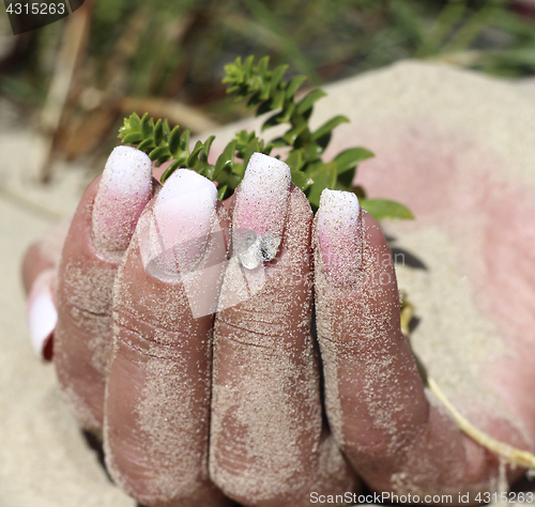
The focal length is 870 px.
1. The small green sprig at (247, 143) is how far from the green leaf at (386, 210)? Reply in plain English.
As the crow flies, the green leaf at (386, 210) to the small green sprig at (247, 143) is 29 mm.
